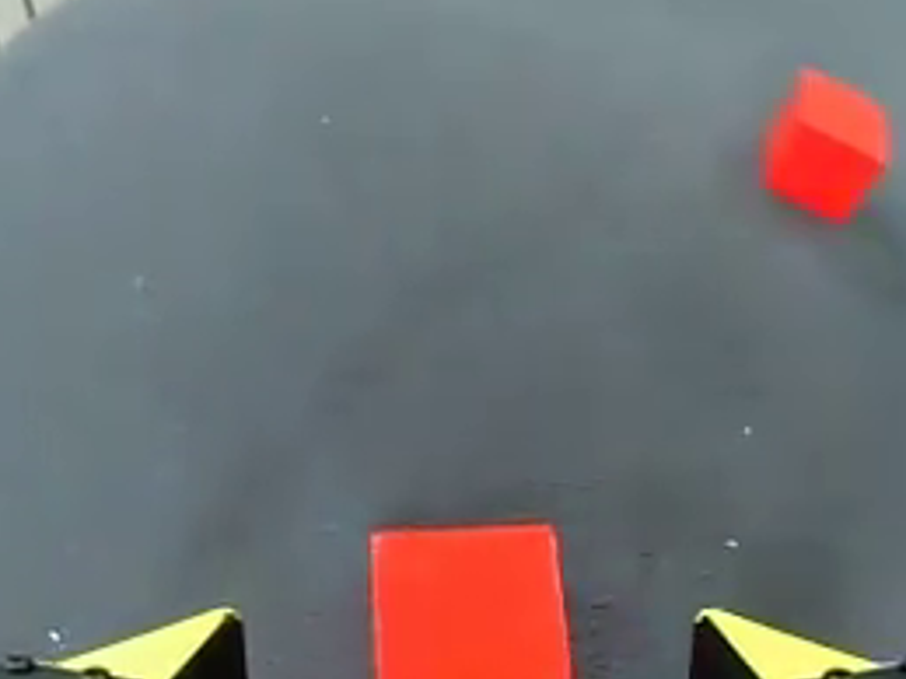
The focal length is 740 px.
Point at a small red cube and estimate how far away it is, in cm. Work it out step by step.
Position in the image: (466, 603)
Edges: (376, 626), (565, 618)
Size in pixels = √((565 - 376)² + (626 - 618)²) = 189 px
Actual size ≈ 2.9 cm
Depth = focal length · actual size / size in pixels = 740 · 2.9 / 189 = 11.4 cm
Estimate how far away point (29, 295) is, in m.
0.155
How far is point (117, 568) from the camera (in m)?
0.129
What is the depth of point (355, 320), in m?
0.166
